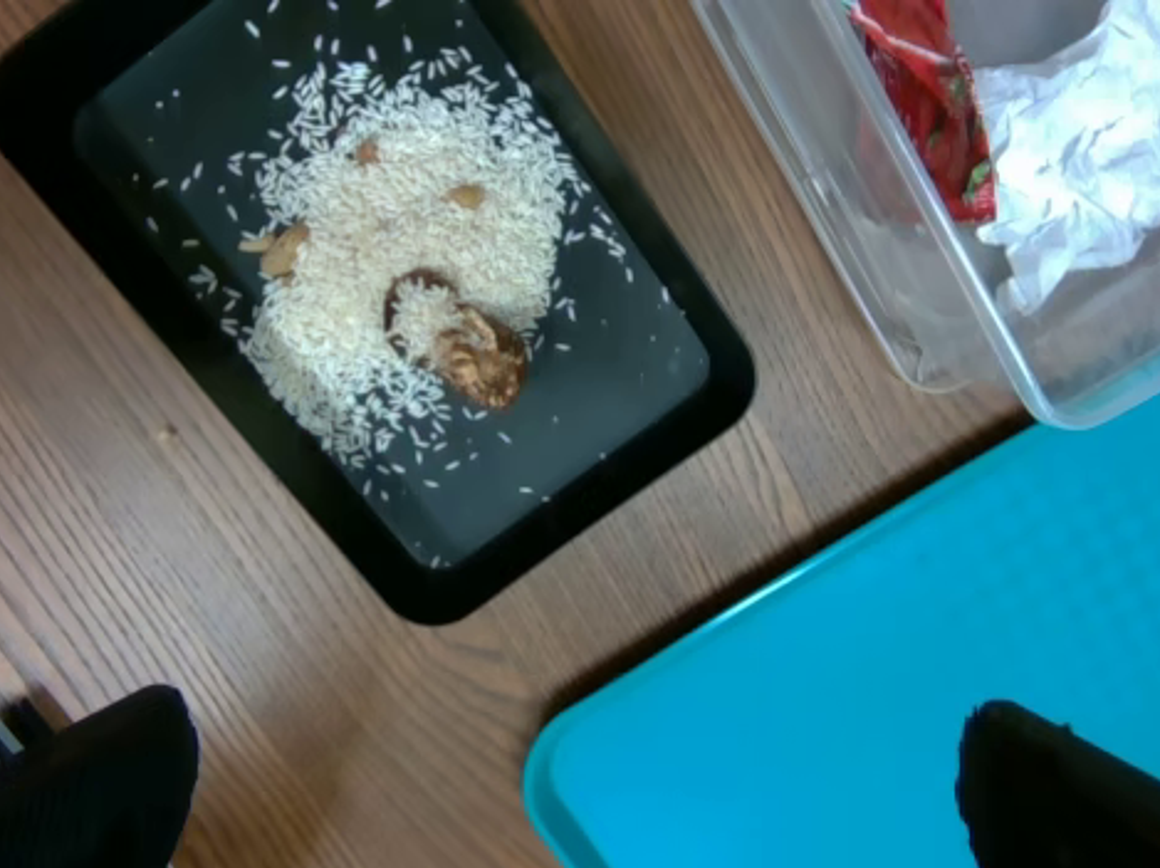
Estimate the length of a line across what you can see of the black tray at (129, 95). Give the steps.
Physical size ≈ 19.9 cm
Edge pixels: (200, 382), (563, 75)
Size in the image = sqrt((563 - 200)^2 + (382 - 75)^2) = 475 px
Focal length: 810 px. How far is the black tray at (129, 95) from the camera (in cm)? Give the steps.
Distance from the camera = focal length * physical size / size in the image = 810 * 19.9 / 475 = 33.9 cm
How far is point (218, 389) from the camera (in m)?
0.341
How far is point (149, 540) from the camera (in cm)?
36.2
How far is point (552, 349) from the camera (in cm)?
35.8
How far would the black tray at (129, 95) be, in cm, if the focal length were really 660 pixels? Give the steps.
Distance from the camera = focal length * physical size / size in the image = 660 * 19.9 / 475 = 27.7 cm
